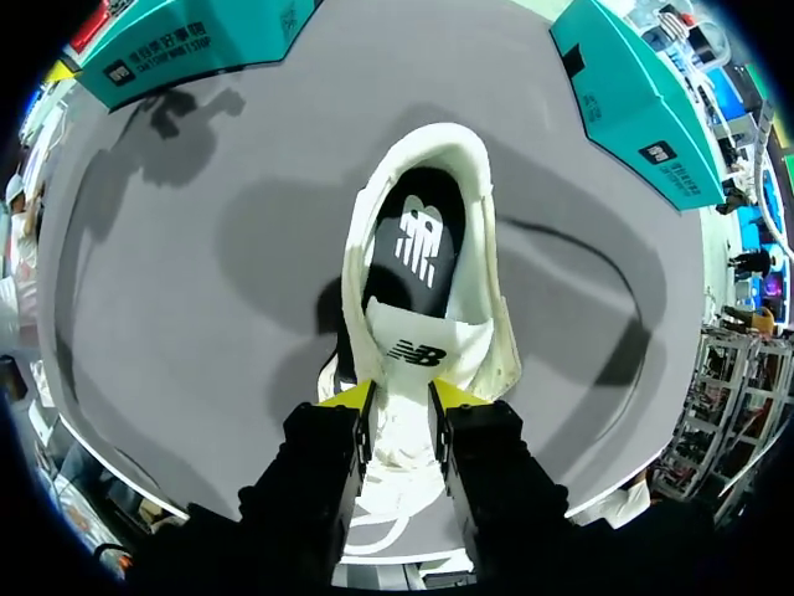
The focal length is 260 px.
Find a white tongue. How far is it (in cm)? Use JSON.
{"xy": [426, 348], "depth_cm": 11.9}
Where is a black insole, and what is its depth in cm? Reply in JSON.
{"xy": [419, 226], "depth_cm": 17.2}
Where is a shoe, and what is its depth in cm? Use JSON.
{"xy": [423, 303], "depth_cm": 17.4}
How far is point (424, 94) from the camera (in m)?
0.22
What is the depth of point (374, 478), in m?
0.15
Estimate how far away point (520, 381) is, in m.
0.24
